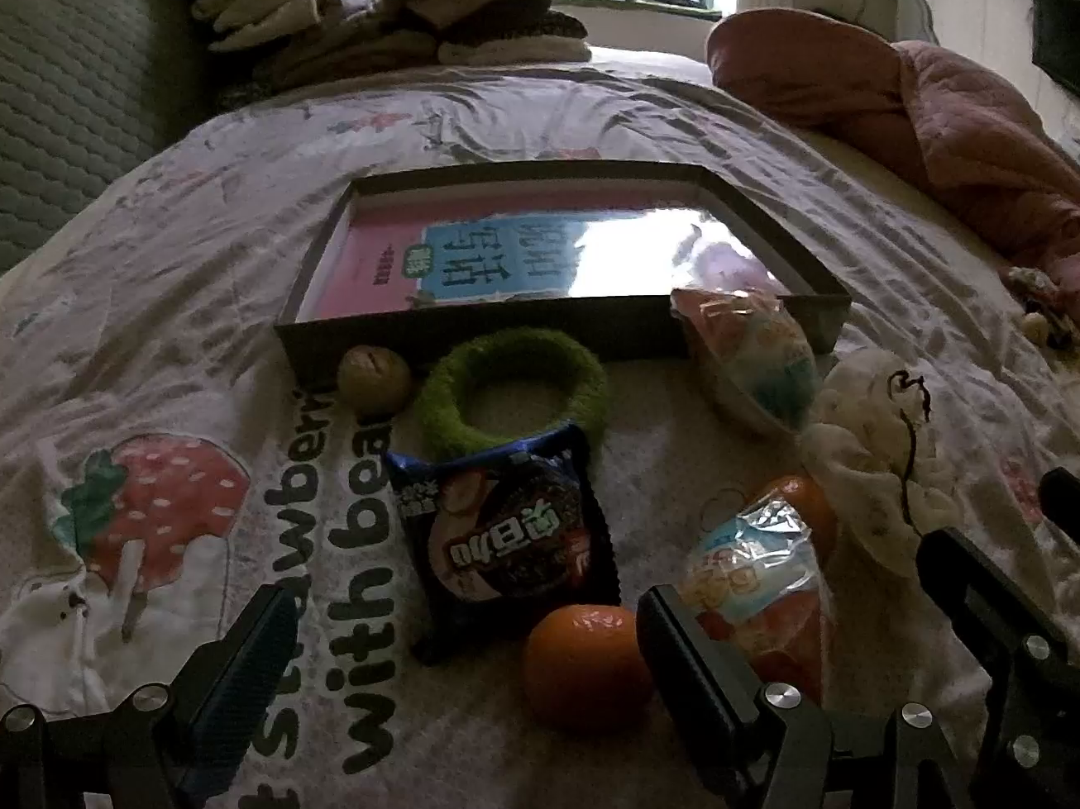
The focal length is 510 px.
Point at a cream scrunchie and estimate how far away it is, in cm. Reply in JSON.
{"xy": [868, 450], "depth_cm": 13.0}
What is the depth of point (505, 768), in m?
0.124
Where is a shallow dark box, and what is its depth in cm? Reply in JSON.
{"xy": [562, 322], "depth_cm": 21.4}
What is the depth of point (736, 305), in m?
0.174
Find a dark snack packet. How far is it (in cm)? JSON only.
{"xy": [504, 541], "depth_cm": 14.5}
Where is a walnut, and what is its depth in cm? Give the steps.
Position in the image: (374, 378)
Endpoints: (338, 395), (408, 366)
Span in the image = √((408 - 338)² + (395 - 366)²) = 76 px
Actual span ≈ 3.2 cm
Distance = focal length · actual span / span in the image = 510 · 3.2 / 76 = 21.5 cm
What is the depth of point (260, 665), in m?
0.088
